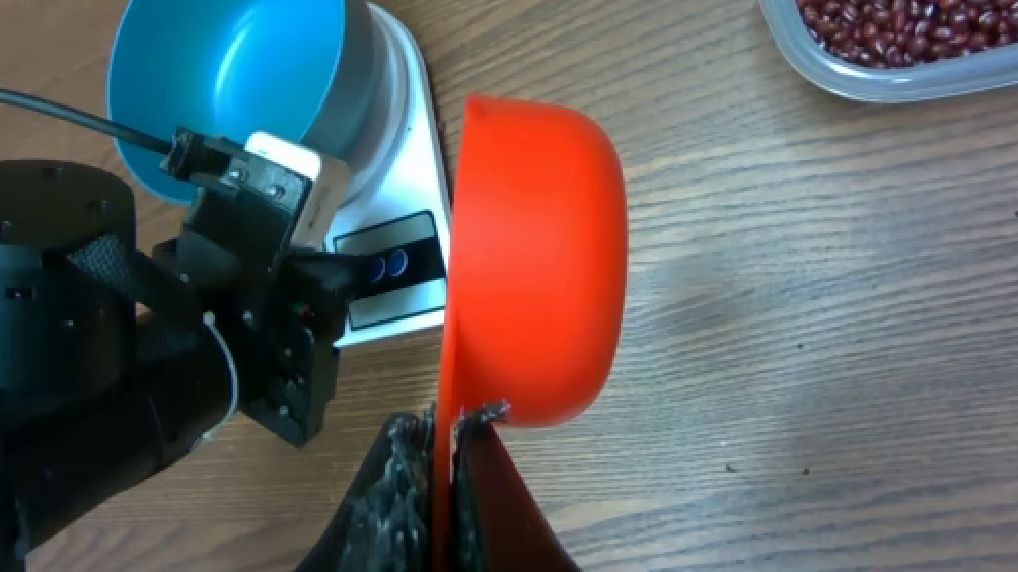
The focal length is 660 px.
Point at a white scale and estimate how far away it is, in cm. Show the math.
Pixel: (390, 228)
Edges: (388, 13), (388, 335)
Size in pixels = 335 - 13 = 322 px
Actual size: about 19.2 cm
Depth = focal length * actual size / size in pixels = 660 * 19.2 / 322 = 39.4 cm
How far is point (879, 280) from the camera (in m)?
0.29
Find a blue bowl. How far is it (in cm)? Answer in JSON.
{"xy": [242, 59], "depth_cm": 41.9}
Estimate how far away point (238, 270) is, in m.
0.27
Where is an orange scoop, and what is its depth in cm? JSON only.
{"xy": [526, 284], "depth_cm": 10.0}
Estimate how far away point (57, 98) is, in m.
0.57
